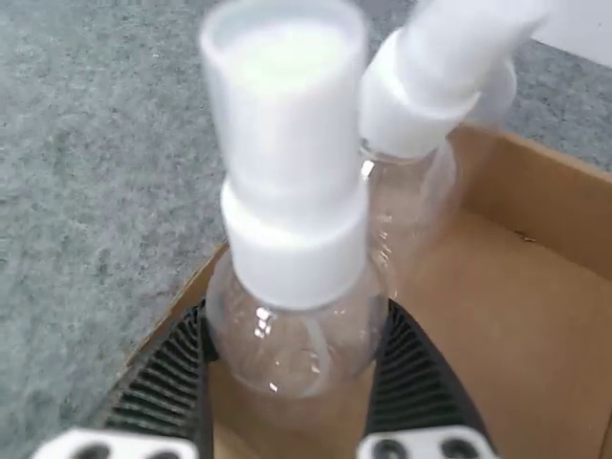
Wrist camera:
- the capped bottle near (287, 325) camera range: 0.092 m
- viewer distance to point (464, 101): 0.086 m
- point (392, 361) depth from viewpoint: 0.098 m
